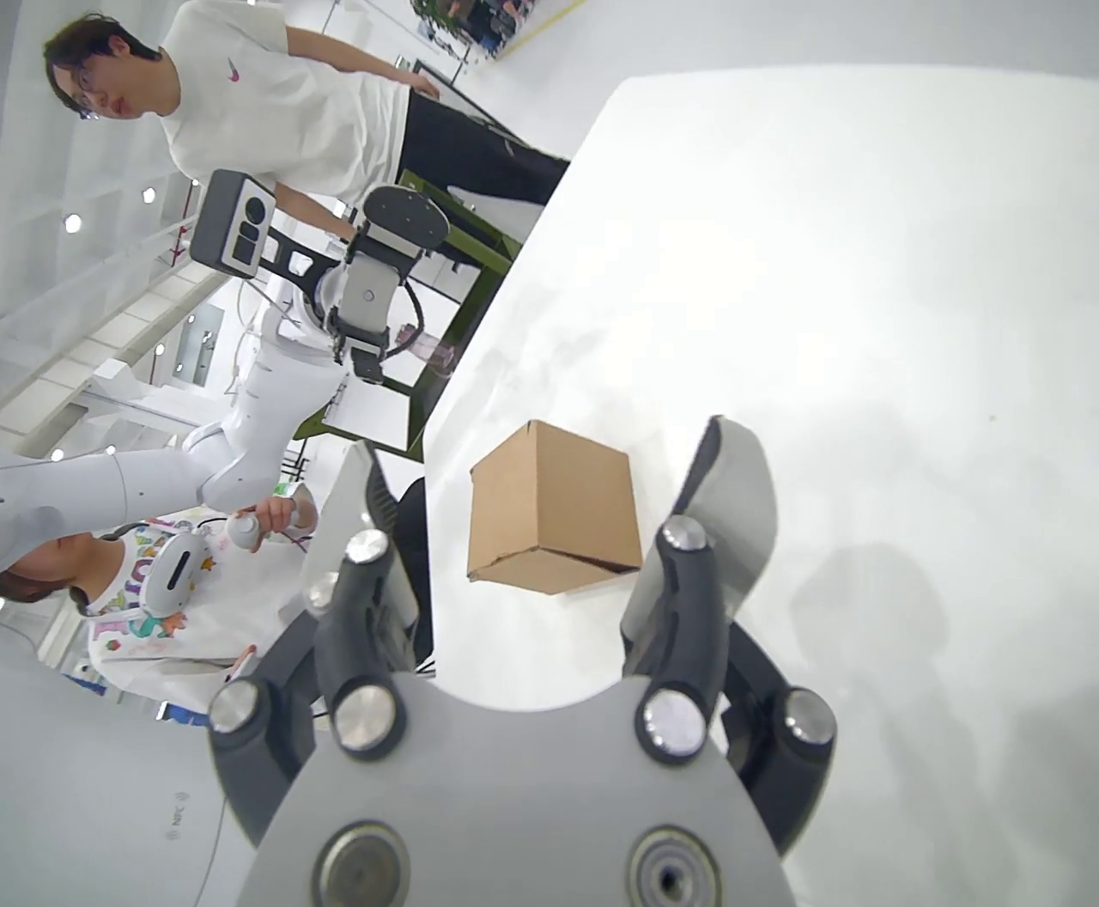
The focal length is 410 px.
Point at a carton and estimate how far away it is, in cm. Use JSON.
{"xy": [550, 506], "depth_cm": 23.2}
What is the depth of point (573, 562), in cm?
23.4
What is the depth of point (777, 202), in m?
0.245
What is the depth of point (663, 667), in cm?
6.4
